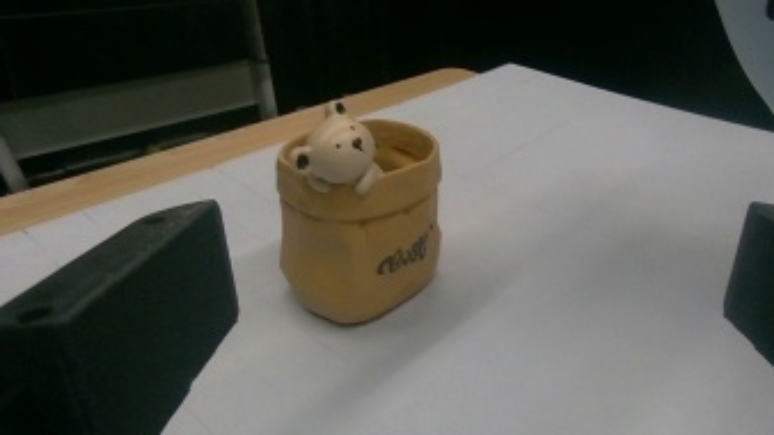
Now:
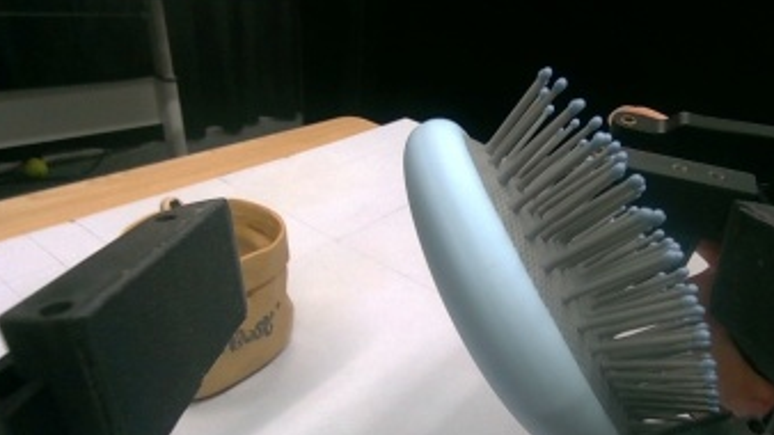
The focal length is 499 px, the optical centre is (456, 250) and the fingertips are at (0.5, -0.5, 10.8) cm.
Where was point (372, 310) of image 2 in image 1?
[516, 242]
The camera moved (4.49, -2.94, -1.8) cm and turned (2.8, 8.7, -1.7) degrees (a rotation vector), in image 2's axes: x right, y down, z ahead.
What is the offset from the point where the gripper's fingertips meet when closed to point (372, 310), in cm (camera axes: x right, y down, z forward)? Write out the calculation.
Same point in image 1: (516, 242)
Lens distortion: small
Corrected for the turn = (516, 242) rotated by (-2.8, -8.7, 1.7) degrees = (440, 267)
Parallax in x = 440 - 372 = 68 px
Pixels from centre = 440 - 456 = -16 px
Depth = (focal length × move right - pixels from centre × move ahead) / parallax = (499 × 4.49 - (-16) × (-1.8)) / 68 = (2240.51 - 28.8) / 68 = 2211.71 / 68 = 32.5 cm
Right of the camera = (x - centre x) × depth / focal length = (372 - 456) × 32.5 / 499 = -5.5 cm
Down from the camera = (y - centre y) × depth / focal length = (310 - 250) × 32.5 / 499 = 3.9 cm
From the fingertips = (right, down, depth) - fingertips = (-5.5, 3.9, 32.5) - (0.5, -0.5, 10.8) = (-6.0, 4.4, 21.7) cm
Between the fingers? no
